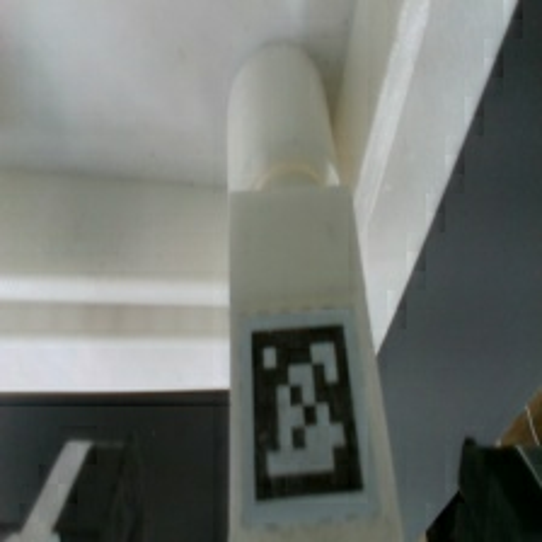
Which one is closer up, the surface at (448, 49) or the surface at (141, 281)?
the surface at (448, 49)
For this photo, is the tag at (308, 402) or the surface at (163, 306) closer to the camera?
the tag at (308, 402)
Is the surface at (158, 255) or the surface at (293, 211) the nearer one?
the surface at (293, 211)
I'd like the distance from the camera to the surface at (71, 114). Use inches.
approx. 4.7 inches
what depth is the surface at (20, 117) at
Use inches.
approx. 4.7 inches
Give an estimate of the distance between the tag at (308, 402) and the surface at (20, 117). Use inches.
approx. 4.1 inches
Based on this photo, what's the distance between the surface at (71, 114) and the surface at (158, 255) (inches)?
approx. 1.4 inches
